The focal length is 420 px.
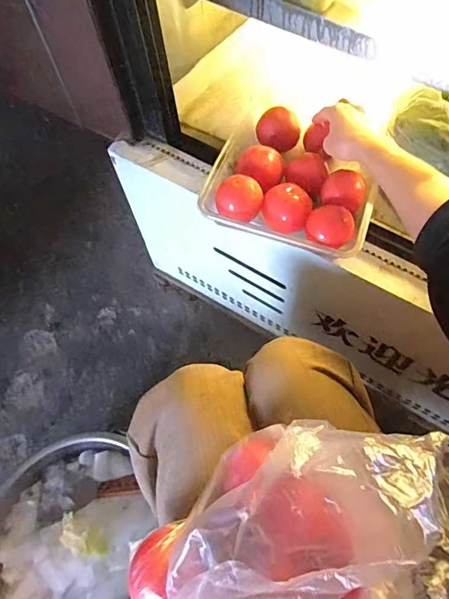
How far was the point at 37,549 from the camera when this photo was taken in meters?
0.763

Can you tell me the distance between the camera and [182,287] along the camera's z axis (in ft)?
3.350

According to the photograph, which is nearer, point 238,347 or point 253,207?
point 253,207

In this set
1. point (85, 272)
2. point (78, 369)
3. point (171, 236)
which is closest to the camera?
point (171, 236)

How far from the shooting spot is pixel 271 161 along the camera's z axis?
594mm

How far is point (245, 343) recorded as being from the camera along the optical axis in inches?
39.27

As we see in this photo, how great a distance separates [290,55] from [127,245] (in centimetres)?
61.2

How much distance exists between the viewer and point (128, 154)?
0.681 meters

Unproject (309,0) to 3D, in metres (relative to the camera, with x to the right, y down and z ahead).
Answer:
(0.119, -0.413, 0.542)

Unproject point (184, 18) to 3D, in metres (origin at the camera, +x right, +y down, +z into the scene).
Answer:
(-0.064, -0.478, 0.696)

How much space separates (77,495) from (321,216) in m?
0.635

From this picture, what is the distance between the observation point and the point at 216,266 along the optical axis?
2.892ft

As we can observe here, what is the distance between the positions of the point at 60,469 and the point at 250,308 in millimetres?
462

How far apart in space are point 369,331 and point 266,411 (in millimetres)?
314

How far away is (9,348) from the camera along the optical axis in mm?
1033

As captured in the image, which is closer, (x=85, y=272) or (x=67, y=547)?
(x=67, y=547)

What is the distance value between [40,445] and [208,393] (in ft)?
2.054

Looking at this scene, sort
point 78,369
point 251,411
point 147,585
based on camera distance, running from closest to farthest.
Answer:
point 147,585 → point 251,411 → point 78,369

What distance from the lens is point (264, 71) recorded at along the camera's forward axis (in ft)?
3.125

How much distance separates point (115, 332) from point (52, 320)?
0.154m

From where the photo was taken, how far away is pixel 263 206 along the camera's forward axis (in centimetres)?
58.2

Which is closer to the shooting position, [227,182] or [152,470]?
[152,470]

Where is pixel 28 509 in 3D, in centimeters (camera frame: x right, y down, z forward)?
(-33.2, 36.1, 80.6)
